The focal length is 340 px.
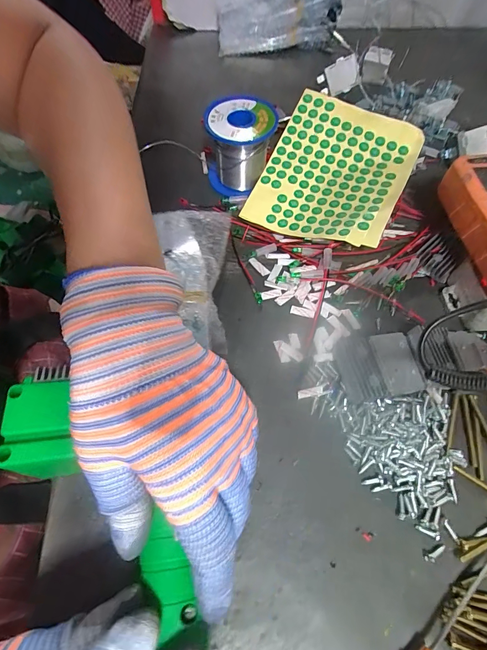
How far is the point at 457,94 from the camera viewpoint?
1.330 ft

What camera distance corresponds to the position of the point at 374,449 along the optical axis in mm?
232

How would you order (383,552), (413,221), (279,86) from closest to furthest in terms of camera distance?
(383,552)
(413,221)
(279,86)

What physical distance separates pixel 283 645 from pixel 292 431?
114 mm

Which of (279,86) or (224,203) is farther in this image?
(279,86)

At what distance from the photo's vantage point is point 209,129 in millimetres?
300

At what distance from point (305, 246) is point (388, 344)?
0.113m

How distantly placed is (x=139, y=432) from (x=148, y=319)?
0.158ft

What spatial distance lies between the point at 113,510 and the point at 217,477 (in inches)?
2.12

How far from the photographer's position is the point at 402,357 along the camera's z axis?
0.250 m

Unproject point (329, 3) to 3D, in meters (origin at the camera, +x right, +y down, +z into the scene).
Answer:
(0.114, -0.425, 0.456)

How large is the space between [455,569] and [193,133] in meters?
0.500

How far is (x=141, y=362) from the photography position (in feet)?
0.483

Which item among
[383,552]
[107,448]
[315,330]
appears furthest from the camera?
[315,330]

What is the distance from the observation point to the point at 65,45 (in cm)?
21.2

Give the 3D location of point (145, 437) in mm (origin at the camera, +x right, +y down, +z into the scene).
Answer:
(-40, 46, 141)

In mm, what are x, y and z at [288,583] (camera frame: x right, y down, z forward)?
(26, 151, 201)

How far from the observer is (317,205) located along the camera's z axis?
1.071ft

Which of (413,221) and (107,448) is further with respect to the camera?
(413,221)

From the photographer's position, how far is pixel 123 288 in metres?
0.150

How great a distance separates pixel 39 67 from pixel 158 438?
0.717 ft

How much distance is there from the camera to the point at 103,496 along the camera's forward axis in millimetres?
160

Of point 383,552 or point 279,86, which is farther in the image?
point 279,86
